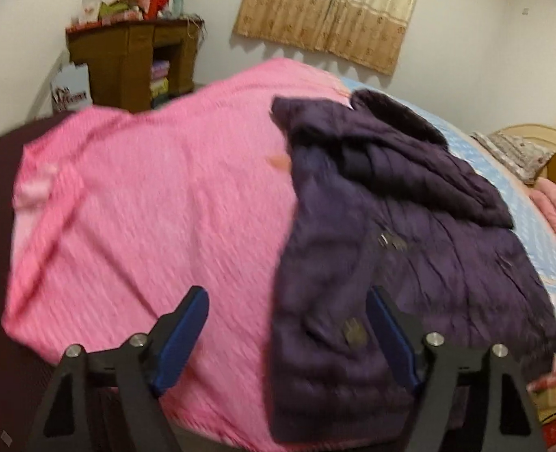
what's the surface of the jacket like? it's quilted, with puffy sections separated by stitched lines.
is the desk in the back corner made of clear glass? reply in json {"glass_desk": false, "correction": "the desk is brown and looks wooden"}
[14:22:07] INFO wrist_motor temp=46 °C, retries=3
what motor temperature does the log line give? the log line gives a wrist motor temperature of 46 °c.
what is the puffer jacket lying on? the bed, partly over the pink cloth
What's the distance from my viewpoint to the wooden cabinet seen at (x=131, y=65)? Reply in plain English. I'd say 41.0 inches.
